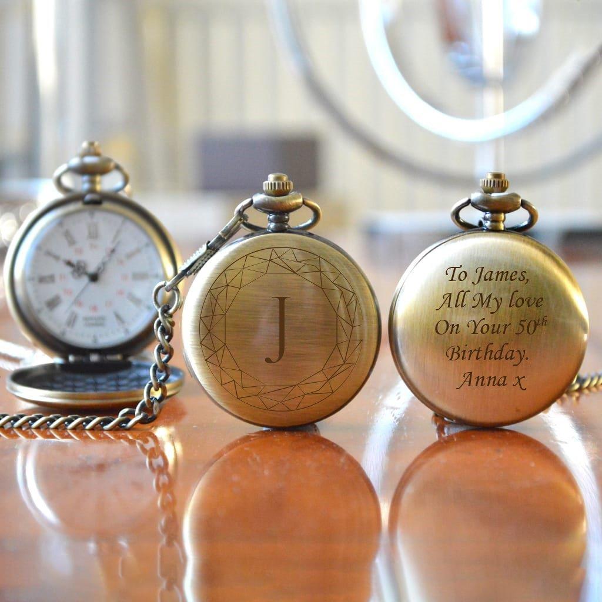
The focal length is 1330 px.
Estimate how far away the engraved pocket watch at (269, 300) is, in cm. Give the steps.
Opposite edges: (208, 243), (358, 393)
Actual size: about 4.9 cm
Size in pixels = sqrt((358 - 208)^2 + (393 - 243)^2) = 212 px
Distance from the camera = focal length * actual size / size in pixels = 1330 * 4.9 / 212 = 30.7 cm
